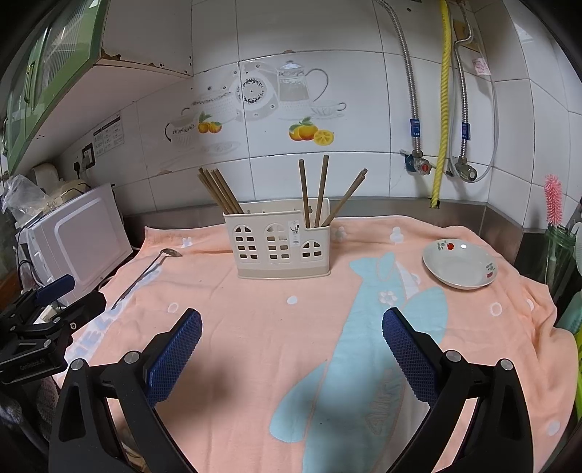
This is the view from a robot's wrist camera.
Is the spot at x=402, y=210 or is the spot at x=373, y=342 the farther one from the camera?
the spot at x=402, y=210
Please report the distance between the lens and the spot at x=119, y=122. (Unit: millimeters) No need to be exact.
about 455 mm
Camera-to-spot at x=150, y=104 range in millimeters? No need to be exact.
about 431 mm
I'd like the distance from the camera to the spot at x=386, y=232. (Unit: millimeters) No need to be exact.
about 502 mm
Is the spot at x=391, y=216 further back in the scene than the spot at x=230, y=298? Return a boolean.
true
